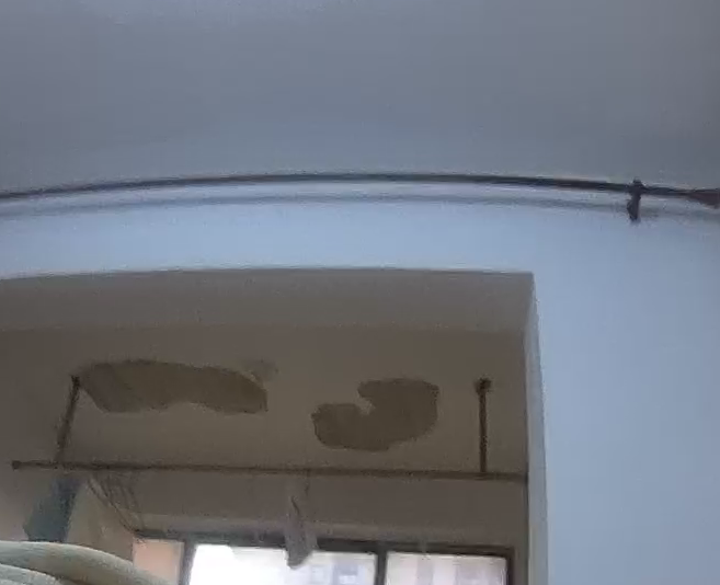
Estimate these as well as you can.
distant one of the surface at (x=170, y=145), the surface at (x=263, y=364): the surface at (x=263, y=364)
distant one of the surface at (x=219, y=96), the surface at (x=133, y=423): the surface at (x=133, y=423)
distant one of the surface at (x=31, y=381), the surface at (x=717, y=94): the surface at (x=31, y=381)
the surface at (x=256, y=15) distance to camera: 5.5 feet
